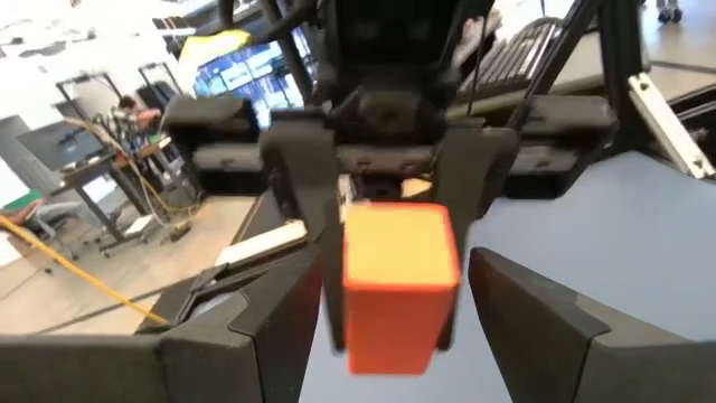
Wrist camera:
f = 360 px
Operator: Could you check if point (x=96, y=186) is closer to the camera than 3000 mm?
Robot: No.
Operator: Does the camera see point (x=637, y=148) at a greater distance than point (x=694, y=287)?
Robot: Yes.
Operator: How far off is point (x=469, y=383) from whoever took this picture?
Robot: Approx. 315 mm.
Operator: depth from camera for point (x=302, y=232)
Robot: Approx. 669 mm.
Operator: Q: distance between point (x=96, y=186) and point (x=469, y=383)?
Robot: Approx. 4797 mm.
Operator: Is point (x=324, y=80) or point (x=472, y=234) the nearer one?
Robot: Point (x=324, y=80).
